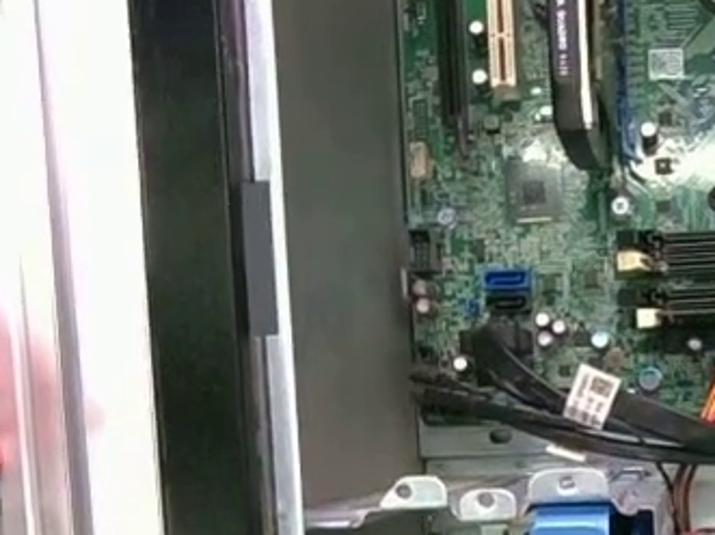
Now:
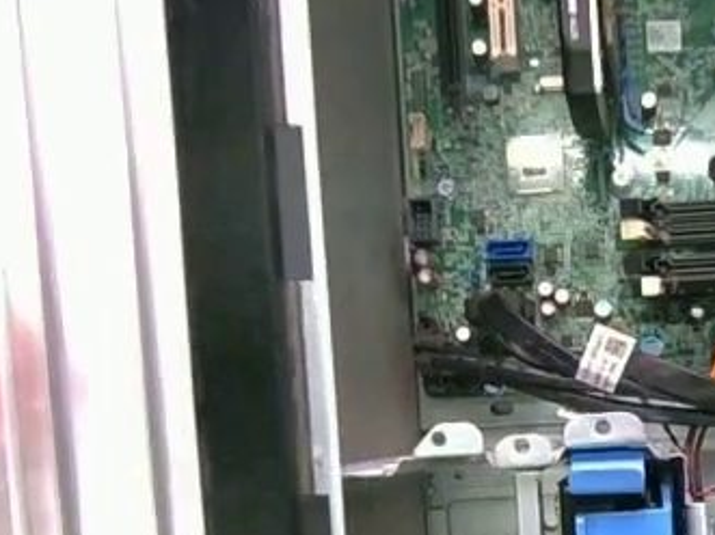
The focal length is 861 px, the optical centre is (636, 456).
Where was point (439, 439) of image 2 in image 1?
[404, 491]
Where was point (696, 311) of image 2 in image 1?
[694, 343]
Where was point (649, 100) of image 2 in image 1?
[649, 128]
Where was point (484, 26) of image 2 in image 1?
[485, 56]
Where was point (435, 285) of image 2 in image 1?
[434, 314]
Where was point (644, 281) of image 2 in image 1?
[641, 313]
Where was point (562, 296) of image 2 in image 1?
[559, 326]
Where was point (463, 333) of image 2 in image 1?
[460, 363]
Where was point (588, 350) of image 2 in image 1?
[575, 389]
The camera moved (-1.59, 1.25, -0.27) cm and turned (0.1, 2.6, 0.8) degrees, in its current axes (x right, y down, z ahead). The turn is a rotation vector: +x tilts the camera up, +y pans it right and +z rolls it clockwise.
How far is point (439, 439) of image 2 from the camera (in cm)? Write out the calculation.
Same point in image 1: (404, 491)
Lens distortion: small
Without the rotation = (404, 491) rotated by (-0.1, -2.6, -0.8) degrees = (362, 497)
Shift in x = 362 - 439 = -77 px
Pixels from centre = 362 - 636 = -274 px
Depth = (focal length × move right - pixels from centre × move ahead) / shift = (861 × (-1.59) - (-274) × (-0.27)) / (-77) = (-1368.99 - 73.98) / (-77) = -1442.97 / (-77) = 18.7 cm
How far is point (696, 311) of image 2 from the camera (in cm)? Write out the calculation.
Same point in image 1: (694, 343)
Lens distortion: small
Without the rotation = (694, 343) rotated by (-0.1, -2.6, -0.8) degrees = (653, 344)
Shift in x = 653 - 696 = -43 px
Pixels from centre = 653 - 636 = 17 px
Depth = (focal length × move right - pixels from centre × move ahead) / shift = (861 × (-1.59) - 17 × (-0.27)) / (-43) = (-1368.99 - (-4.59)) / (-43) = -1364.4 / (-43) = 31.7 cm
